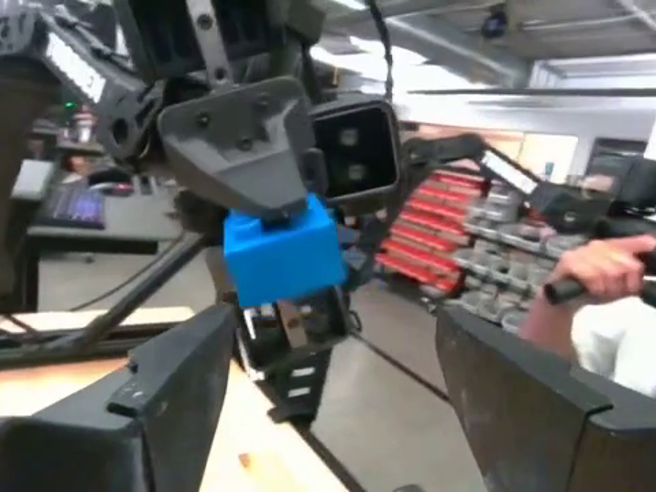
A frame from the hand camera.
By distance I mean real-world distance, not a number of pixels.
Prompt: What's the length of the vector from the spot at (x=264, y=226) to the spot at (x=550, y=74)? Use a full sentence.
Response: The vector from the spot at (x=264, y=226) to the spot at (x=550, y=74) has a length of 6161 mm.

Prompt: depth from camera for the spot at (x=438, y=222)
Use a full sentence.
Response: The camera depth at the spot at (x=438, y=222) is 3737 mm.

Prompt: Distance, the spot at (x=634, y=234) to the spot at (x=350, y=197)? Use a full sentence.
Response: The distance separating the spot at (x=634, y=234) and the spot at (x=350, y=197) is roughly 535 mm.

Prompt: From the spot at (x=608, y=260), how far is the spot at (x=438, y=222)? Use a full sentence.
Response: The segment joining the spot at (x=608, y=260) and the spot at (x=438, y=222) has a length of 3255 mm.

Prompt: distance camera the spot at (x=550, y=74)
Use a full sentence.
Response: By my estimate, the spot at (x=550, y=74) is 5344 mm from the camera.

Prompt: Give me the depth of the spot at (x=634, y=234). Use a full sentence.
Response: The spot at (x=634, y=234) has a depth from the camera of 602 mm.

